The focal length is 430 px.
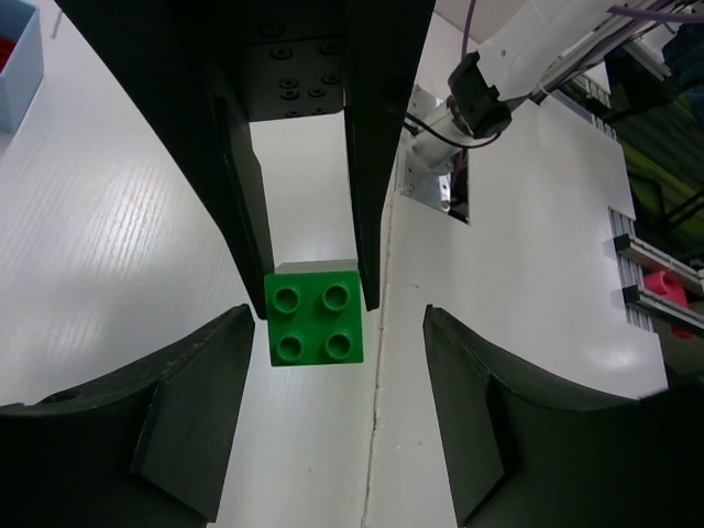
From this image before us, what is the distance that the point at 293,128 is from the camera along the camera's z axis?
20.19 inches

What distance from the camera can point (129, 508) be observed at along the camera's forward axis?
73 mm

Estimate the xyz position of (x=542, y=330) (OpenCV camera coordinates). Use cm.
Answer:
(27.2, 9.6, 62.6)

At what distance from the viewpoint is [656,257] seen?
33.25 inches

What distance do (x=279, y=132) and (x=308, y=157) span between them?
4.3 cm

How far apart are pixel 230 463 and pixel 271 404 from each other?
59 millimetres

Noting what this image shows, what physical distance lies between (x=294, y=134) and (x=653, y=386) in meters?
0.721

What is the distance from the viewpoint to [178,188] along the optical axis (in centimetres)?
41.7

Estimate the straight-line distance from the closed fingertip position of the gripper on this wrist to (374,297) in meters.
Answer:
0.018

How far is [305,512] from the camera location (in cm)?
38.1

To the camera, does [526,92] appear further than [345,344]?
Yes

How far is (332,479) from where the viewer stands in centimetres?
40.2

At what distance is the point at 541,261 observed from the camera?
67.9cm

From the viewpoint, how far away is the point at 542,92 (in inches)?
32.58

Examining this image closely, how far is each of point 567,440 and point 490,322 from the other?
545 millimetres

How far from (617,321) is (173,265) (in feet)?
2.346

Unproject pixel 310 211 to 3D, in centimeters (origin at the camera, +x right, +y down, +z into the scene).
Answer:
(-5.1, -5.9, 48.7)

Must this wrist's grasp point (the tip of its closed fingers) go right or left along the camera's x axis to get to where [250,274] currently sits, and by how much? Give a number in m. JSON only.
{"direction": "left", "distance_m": 0.029}

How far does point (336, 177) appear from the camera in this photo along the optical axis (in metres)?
0.523

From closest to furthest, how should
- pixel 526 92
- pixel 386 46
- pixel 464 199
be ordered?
1. pixel 386 46
2. pixel 526 92
3. pixel 464 199

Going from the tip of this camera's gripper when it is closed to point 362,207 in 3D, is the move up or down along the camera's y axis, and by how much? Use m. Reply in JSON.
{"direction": "up", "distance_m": 0.037}

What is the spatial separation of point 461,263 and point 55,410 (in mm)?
550

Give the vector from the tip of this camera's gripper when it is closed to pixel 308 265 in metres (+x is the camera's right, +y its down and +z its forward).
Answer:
(-0.011, -0.018, 0.014)

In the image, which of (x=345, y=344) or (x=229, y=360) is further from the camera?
(x=345, y=344)

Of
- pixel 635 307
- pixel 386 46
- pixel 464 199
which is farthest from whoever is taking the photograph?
pixel 635 307

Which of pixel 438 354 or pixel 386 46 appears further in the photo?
pixel 438 354

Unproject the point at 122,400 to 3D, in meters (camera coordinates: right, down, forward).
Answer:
(-0.039, 0.023, 0.072)
